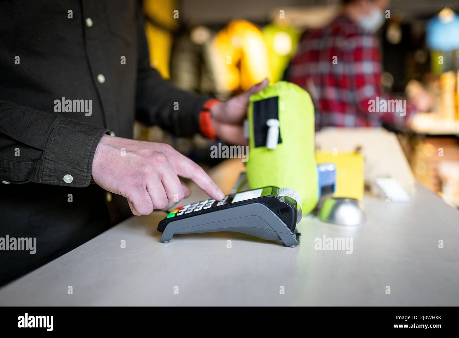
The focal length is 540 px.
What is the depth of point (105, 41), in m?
0.913
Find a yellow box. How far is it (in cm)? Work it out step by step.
Location: (345, 172)
Edges: (332, 151), (362, 197)
Size in pixels = sqrt((362 - 332)**2 + (197 - 151)**2) = 55 px
Actual size ~ 9.2 cm
Distance = focal length * actual size / size in pixels = 540 * 9.2 / 55 = 90.3 cm
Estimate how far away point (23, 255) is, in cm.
78.8
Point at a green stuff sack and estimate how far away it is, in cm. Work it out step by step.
Location: (288, 141)
Edges: (275, 83), (303, 214)
Size in pixels = sqrt((303 - 275)**2 + (214 - 83)**2) = 134 px
Actual size ~ 19.1 cm
Distance = focal length * actual size / size in pixels = 540 * 19.1 / 134 = 77.0 cm
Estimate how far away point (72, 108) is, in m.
0.835
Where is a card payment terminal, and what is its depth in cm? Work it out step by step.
Location: (239, 215)
Edges: (159, 222), (299, 213)
Size in pixels = sqrt((299 - 159)**2 + (222 - 213)**2) = 140 px
Actual size ~ 17.3 cm
Distance = focal length * actual size / size in pixels = 540 * 17.3 / 140 = 66.7 cm
